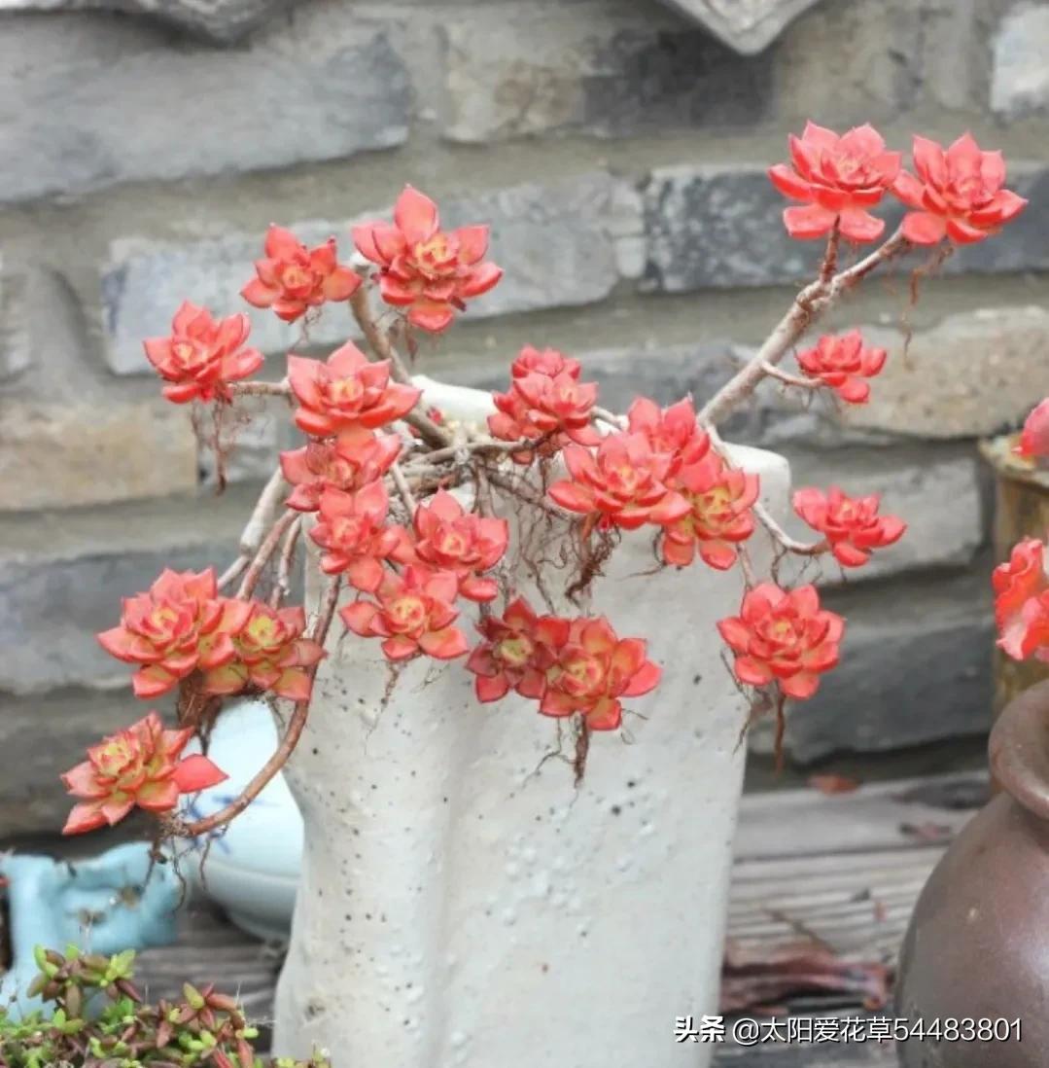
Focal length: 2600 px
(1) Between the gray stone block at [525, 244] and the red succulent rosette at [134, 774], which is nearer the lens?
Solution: the red succulent rosette
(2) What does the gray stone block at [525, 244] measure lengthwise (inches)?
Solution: ~9.2 inches
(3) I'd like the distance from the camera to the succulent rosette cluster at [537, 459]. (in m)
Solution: ~0.859 metres
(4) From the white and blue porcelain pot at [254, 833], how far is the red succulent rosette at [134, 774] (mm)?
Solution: ~258 millimetres
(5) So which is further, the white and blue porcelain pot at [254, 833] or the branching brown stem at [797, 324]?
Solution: the white and blue porcelain pot
